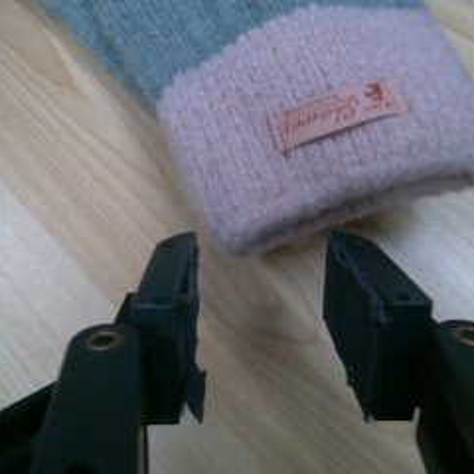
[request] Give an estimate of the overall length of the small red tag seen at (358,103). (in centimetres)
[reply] 3.1 cm
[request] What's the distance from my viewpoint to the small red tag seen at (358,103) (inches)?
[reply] 4.0 in
